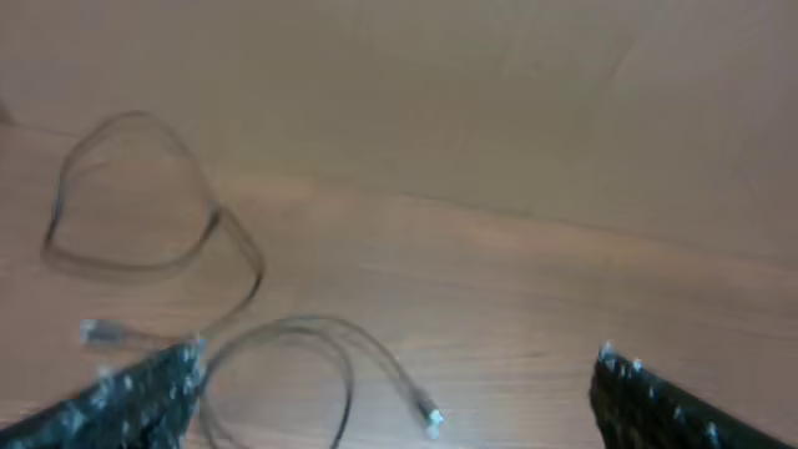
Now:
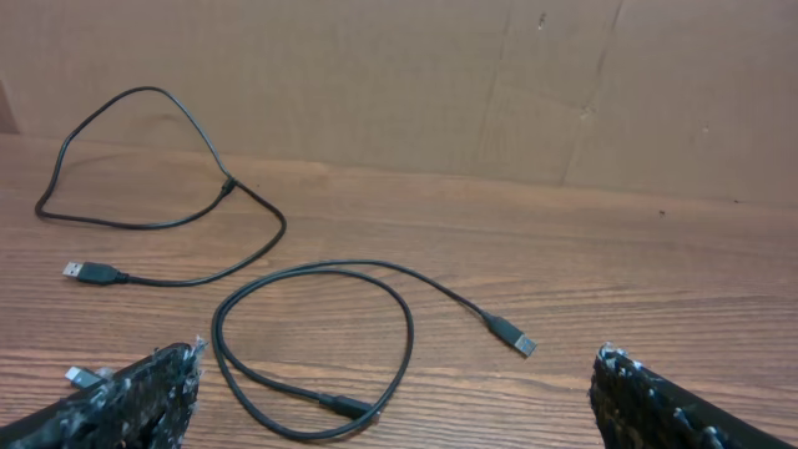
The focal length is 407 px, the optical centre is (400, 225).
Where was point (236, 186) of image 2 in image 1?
[223, 216]
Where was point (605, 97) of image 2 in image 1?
[578, 151]
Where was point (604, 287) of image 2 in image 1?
[520, 354]
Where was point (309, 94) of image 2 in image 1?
[293, 120]
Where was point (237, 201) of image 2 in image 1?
[224, 234]
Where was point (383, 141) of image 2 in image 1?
[362, 165]
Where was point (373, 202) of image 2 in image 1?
[344, 238]
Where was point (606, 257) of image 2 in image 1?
[535, 317]
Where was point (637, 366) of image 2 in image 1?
on the gripper
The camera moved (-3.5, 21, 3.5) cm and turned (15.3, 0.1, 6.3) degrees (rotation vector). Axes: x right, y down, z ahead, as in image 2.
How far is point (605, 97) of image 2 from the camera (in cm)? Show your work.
In image 1: (578, 151)
Lens distortion: small
Corrected for the turn = (578, 151) rotated by (-15.3, -0.1, -6.3) degrees = (571, 242)
Parallax in y = 242 - 97 = 145 px
Pixels from centre = 242 - 225 = 17 px
Depth = (focal length * move down - pixels from centre * move ahead) / parallax = (407 * 21 - 17 * 3.5) / 145 = (8547 - 59.5) / 145 = 8487.5 / 145 = 58.5 cm
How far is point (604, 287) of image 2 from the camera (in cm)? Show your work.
In image 1: (520, 354)
Lens distortion: small
Corrected for the turn = (520, 354) rotated by (-15.3, -0.1, -6.3) degrees = (556, 471)
Parallax in y = 471 - 287 = 184 px
Pixels from centre = 471 - 225 = 246 px
Depth = (focal length * move down - pixels from centre * move ahead) / parallax = (407 * 21 - 246 * 3.5) / 184 = (8547 - 861) / 184 = 7686 / 184 = 41.8 cm
